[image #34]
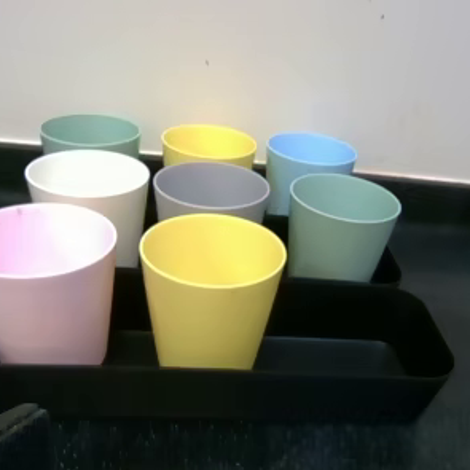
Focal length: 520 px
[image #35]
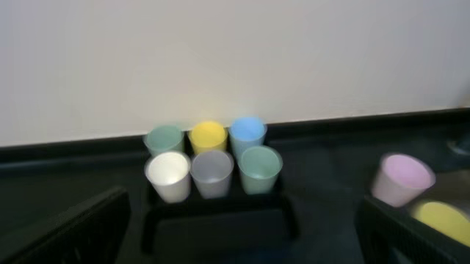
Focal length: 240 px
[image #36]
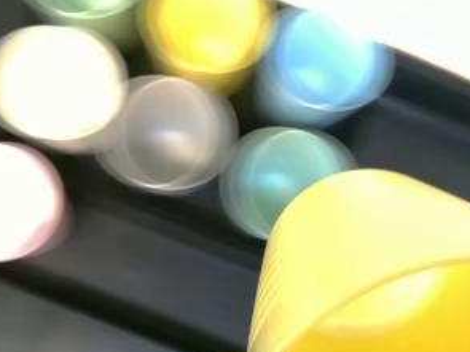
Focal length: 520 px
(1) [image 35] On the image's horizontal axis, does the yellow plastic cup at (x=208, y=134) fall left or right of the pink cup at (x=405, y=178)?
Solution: Left
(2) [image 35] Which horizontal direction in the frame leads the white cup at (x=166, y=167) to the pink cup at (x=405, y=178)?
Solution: Right
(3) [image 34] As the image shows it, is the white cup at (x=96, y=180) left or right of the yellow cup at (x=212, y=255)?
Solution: Left
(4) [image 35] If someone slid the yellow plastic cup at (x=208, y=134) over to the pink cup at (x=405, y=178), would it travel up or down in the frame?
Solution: Down
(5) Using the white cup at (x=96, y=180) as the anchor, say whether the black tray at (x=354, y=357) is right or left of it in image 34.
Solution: Right
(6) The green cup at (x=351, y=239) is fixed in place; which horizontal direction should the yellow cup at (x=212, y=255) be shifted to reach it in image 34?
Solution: Right
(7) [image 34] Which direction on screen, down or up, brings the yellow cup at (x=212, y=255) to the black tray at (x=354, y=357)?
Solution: Down
